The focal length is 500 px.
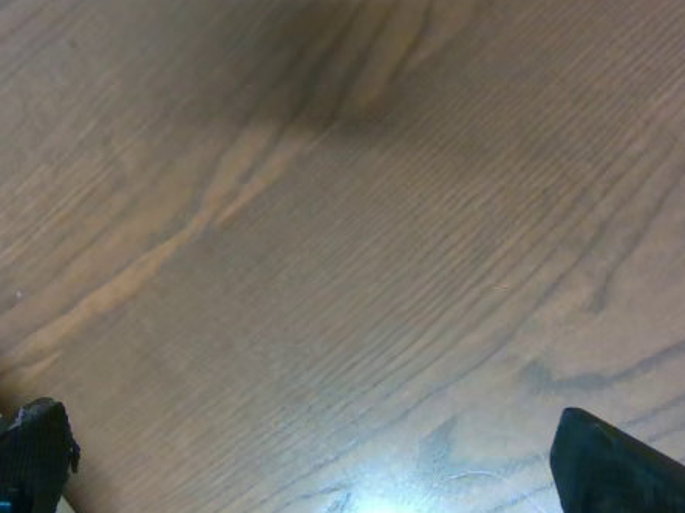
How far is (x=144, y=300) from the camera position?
1.068ft

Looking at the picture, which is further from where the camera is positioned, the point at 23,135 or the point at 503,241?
the point at 23,135

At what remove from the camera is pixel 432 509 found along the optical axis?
0.292 metres

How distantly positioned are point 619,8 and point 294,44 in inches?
7.55

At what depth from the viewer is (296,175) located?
31.8 centimetres

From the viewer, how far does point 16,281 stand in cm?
34.0

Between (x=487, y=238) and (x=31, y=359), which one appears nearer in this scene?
(x=487, y=238)

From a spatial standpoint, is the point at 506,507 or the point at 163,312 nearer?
the point at 506,507

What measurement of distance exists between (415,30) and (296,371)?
22.4 centimetres

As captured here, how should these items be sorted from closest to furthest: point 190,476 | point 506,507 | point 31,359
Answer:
1. point 506,507
2. point 190,476
3. point 31,359

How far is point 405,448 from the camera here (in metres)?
0.297

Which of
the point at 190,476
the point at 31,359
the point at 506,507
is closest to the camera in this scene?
the point at 506,507

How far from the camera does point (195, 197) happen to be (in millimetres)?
326

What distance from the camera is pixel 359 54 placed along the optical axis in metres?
0.319

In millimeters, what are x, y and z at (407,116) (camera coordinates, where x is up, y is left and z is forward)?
(86, -39, 312)

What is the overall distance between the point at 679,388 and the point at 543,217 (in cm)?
11.6

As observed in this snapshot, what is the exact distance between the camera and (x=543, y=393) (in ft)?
0.950

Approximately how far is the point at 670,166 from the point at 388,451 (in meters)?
0.226

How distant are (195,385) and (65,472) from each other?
0.767 feet

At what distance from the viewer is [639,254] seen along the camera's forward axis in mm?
289

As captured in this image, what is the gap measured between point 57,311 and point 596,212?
348mm

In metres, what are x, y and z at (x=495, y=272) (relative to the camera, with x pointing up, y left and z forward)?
(-0.009, -0.088, 0.298)

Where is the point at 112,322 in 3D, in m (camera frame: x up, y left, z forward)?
(-0.044, 0.156, 0.327)
